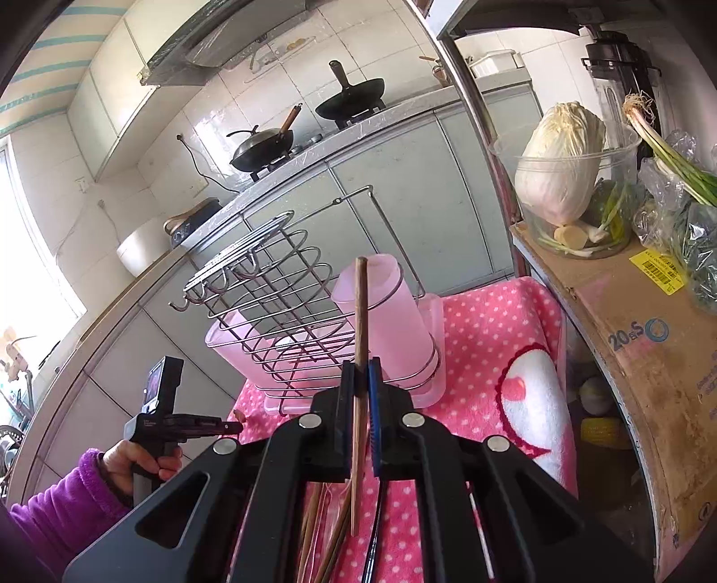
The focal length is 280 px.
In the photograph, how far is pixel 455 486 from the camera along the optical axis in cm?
5.1

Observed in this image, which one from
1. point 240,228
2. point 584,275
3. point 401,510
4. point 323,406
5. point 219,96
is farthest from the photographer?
point 219,96

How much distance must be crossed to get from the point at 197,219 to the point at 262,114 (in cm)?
68.5

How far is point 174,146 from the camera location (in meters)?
1.28

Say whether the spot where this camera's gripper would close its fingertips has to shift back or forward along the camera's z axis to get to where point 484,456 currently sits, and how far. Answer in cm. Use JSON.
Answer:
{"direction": "back", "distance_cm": 6.8}

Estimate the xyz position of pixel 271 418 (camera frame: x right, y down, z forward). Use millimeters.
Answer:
(-140, 193, 391)

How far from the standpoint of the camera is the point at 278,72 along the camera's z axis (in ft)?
3.46

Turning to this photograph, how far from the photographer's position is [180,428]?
0.808 ft

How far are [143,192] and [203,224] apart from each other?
1.05 metres

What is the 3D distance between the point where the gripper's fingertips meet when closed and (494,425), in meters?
0.19

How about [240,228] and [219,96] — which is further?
[219,96]

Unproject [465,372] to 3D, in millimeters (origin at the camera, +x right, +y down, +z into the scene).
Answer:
(123, 89, 297)

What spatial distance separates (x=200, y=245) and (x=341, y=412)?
1.24 metres

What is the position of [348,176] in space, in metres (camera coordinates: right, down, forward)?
(-0.038, -0.402, 0.867)

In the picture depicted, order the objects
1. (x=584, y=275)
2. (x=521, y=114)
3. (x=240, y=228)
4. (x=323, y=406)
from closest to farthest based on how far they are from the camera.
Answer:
(x=323, y=406) < (x=584, y=275) < (x=521, y=114) < (x=240, y=228)

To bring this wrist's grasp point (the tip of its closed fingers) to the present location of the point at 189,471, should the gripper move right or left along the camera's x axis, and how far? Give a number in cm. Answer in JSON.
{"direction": "left", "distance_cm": 4.6}

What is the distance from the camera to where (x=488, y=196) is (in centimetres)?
85.3

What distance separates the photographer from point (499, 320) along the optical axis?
0.32m

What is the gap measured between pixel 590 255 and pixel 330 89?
138.4 cm

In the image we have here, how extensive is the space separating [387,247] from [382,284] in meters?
0.82

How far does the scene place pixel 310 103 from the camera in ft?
3.82

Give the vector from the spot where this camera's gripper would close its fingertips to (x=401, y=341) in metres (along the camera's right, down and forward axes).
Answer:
(0.035, 0.004, 0.107)

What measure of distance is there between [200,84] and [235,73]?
0.22 m

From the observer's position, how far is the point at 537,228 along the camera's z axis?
350 millimetres

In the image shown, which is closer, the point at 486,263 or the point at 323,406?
the point at 323,406

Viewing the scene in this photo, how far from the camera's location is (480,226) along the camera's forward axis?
0.92 metres

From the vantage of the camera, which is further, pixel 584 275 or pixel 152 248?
pixel 152 248
